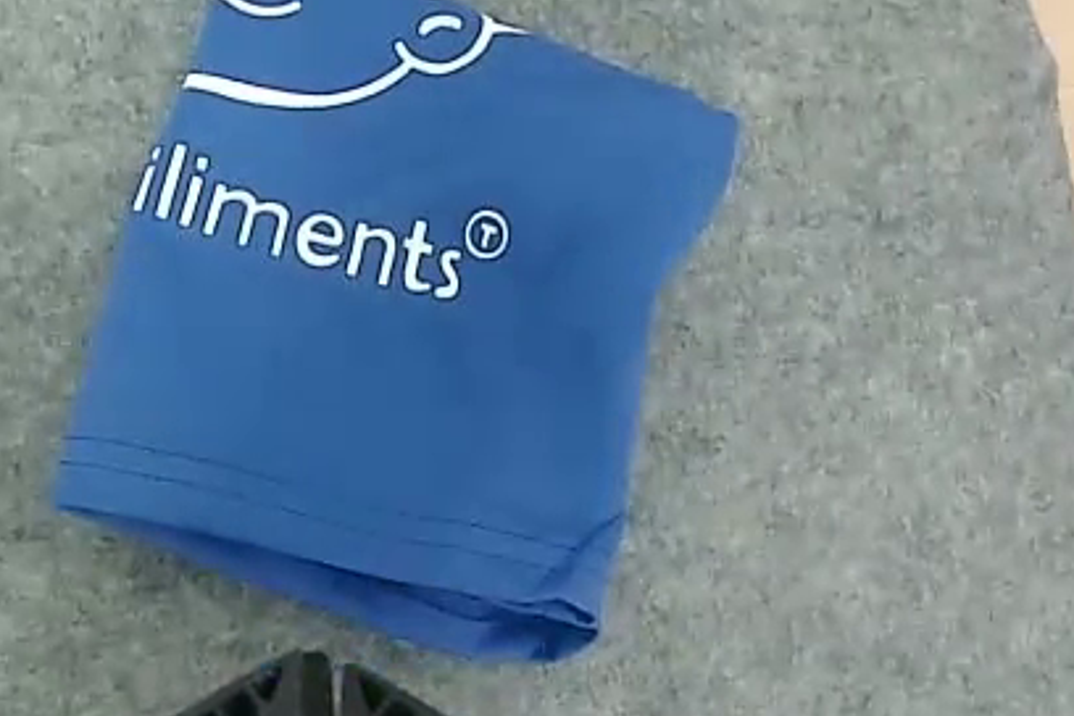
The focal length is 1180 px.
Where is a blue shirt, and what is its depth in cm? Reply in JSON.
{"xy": [414, 217], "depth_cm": 29.0}
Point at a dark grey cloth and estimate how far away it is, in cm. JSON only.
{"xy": [880, 712], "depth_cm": 34.1}
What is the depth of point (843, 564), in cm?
34.3
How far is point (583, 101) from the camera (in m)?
0.304
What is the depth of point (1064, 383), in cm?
37.4
